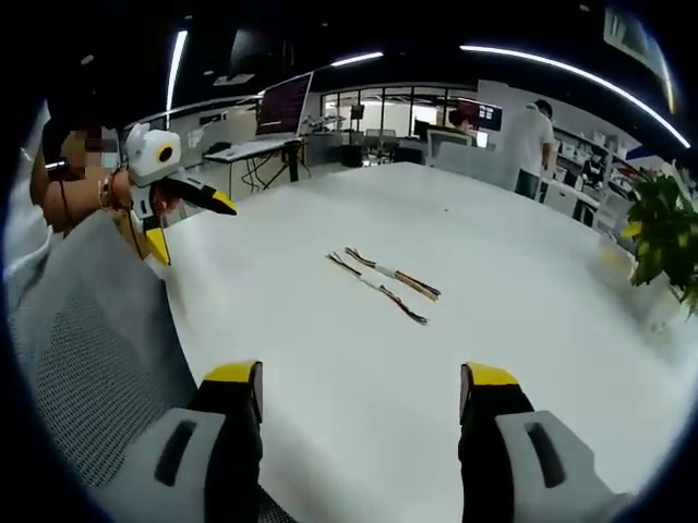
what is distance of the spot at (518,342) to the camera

0.208 metres.

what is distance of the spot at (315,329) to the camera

0.234 metres.

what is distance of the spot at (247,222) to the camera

0.463 metres.

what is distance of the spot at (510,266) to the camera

0.340 metres.

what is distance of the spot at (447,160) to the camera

1.080 metres.

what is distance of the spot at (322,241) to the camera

0.392 metres.

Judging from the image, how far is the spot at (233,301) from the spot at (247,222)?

0.259 metres.

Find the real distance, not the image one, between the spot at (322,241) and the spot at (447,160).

1.021 metres.

